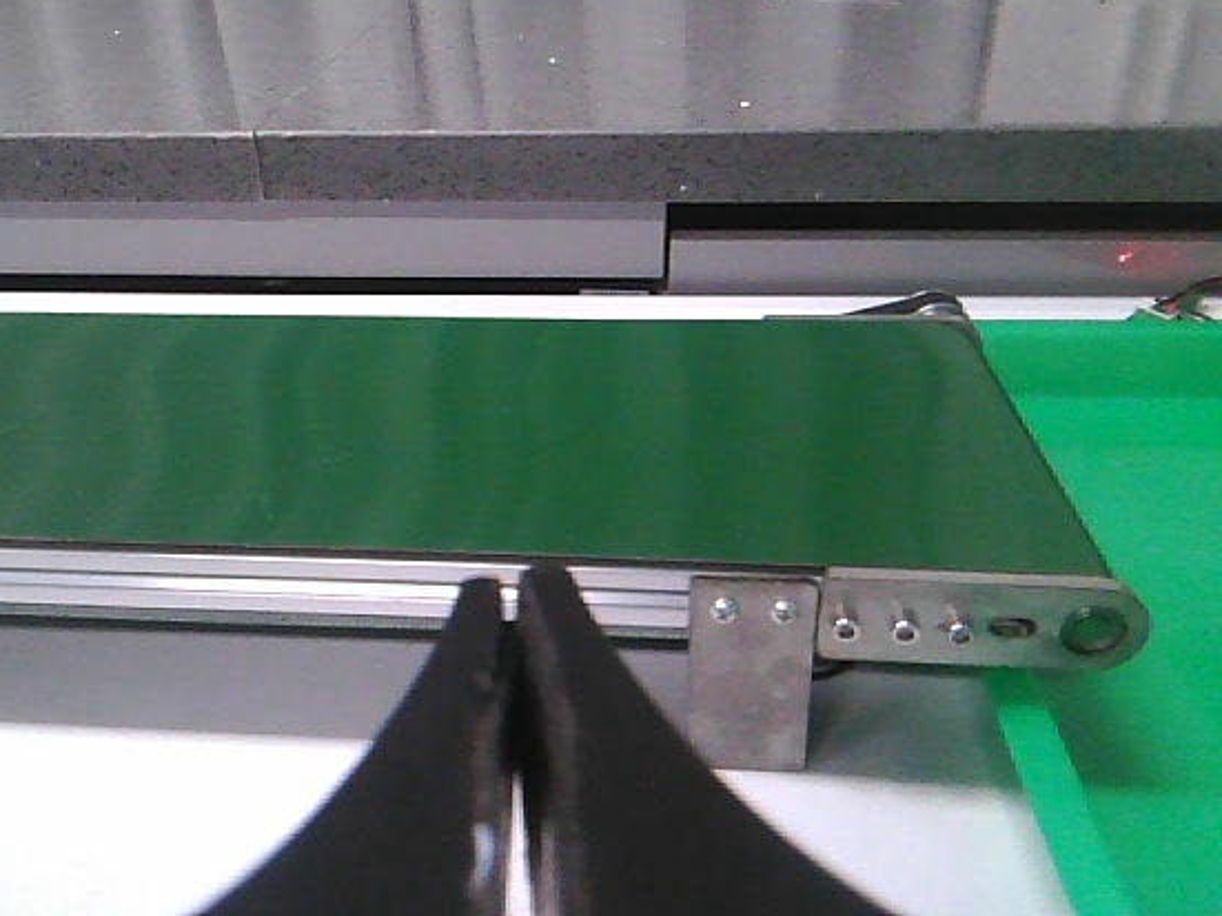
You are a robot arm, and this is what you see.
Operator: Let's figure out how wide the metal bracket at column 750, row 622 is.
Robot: Approx. 32 millimetres.
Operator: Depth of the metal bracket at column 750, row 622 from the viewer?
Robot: Approx. 294 millimetres.
